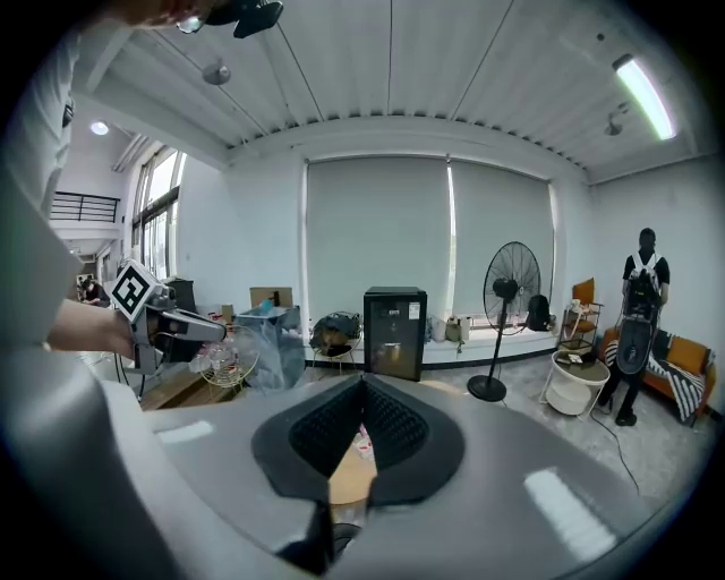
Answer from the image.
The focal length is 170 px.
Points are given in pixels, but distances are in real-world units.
Input: How far is the spot at (x=499, y=209) located from the spot at (x=346, y=168)? Roughly is fine.
Output: The segment joining the spot at (x=499, y=209) and the spot at (x=346, y=168) has a length of 6 feet.
Input: What's the as-the-crow-flies distance from the spot at (x=475, y=247) to the spot at (x=365, y=151)? Roughly is fine.
Output: Taking depth into account, the spot at (x=475, y=247) and the spot at (x=365, y=151) are 6 feet apart.
Input: Is the separation between the spot at (x=242, y=203) and the camera under 3 feet?
Output: No.
Input: Say how far the spot at (x=304, y=163) is from the spot at (x=242, y=203). Roughly is fine.
Output: A string stretched from the spot at (x=304, y=163) to the spot at (x=242, y=203) would measure 3 feet.
Input: Please tell me the depth of the spot at (x=475, y=247) as seen from the camera. Roughly is fine.
Output: Looking through the camera, the spot at (x=475, y=247) is about 6 feet away.
Input: depth of the spot at (x=346, y=168)
Roughly is fine.
Output: The distance from the camera to the spot at (x=346, y=168) is 6 feet.
